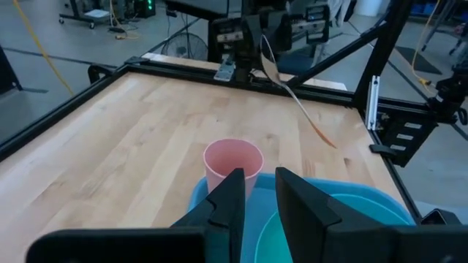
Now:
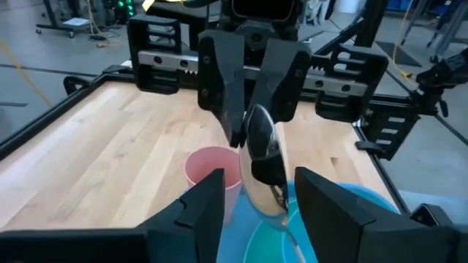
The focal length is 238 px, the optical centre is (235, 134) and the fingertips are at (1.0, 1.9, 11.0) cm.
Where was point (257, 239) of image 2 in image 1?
[270, 231]
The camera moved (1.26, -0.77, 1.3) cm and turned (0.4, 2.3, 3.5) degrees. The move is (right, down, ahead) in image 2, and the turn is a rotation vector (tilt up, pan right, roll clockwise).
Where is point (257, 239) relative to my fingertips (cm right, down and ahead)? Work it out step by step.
In image 1: (270, 231)
Lens distortion: small
Corrected for the turn = (270, 231) rotated by (-0.4, -2.3, -3.5) degrees = (266, 230)
Shift in x = 266 - 257 = 9 px, too small to triangulate
Depth by eye ~ 30.5 cm
Right of the camera ~ 2.8 cm
Down from the camera ~ 13.7 cm
From the fingertips = (right, down, depth) - fingertips = (2.8, 13.7, 30.5) - (1.0, 1.9, 11.0) = (1.8, 11.8, 19.5) cm
Is that point where the fingertips would close? no
